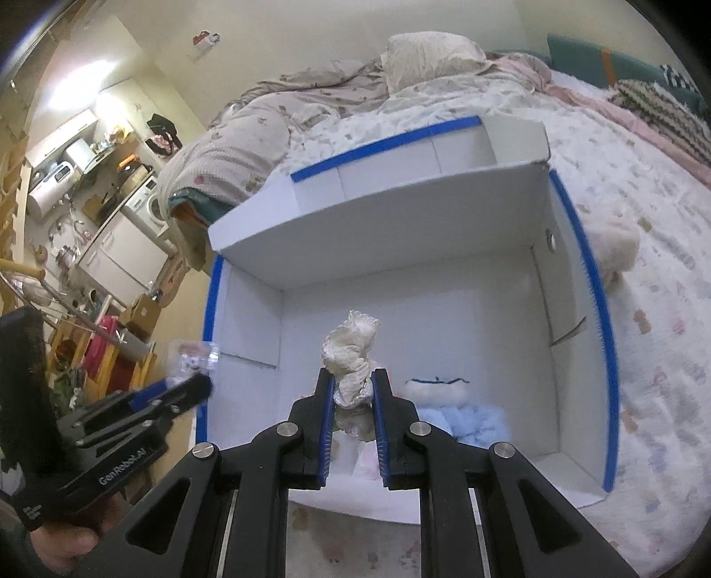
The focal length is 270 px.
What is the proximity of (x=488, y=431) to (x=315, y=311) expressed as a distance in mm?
240

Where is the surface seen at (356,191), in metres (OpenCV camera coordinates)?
(0.004, -0.187, 0.413)

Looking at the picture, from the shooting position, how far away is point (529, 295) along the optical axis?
0.768ft

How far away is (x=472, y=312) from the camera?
0.257 meters

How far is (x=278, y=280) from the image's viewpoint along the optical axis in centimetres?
34.4

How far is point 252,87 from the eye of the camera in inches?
44.15

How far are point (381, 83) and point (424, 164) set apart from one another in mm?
1009

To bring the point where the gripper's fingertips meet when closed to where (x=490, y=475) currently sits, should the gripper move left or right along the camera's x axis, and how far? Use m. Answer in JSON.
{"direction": "right", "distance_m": 0.036}

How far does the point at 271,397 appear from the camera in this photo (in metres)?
0.322

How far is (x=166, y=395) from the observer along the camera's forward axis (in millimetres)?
137

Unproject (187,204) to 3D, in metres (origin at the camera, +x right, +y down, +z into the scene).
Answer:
(-0.354, -0.222, 0.476)

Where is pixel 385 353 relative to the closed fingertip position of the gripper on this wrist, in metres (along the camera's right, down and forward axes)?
(0.032, 0.011, 0.156)

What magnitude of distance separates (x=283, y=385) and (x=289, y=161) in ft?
2.218

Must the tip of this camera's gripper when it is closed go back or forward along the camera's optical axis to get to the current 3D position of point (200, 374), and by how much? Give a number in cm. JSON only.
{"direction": "forward", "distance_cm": 3.6}

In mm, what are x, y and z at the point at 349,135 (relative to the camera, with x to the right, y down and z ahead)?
(-14, -559, 763)

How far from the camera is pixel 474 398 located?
9.11 inches

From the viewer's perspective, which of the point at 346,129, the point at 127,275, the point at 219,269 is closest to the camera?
the point at 219,269

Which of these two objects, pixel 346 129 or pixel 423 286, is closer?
pixel 423 286

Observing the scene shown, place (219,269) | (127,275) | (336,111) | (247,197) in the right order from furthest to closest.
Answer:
(127,275) > (336,111) > (247,197) > (219,269)

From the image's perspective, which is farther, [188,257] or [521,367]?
[188,257]

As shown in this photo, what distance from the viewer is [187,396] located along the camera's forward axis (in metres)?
0.147

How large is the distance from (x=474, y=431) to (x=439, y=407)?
4.0cm

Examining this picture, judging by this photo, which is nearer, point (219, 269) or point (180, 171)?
point (219, 269)

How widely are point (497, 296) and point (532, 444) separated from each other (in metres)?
0.152

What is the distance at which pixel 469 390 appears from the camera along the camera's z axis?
23.6cm

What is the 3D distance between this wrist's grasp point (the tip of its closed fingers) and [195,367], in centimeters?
11.8

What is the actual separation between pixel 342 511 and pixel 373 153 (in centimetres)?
45.3
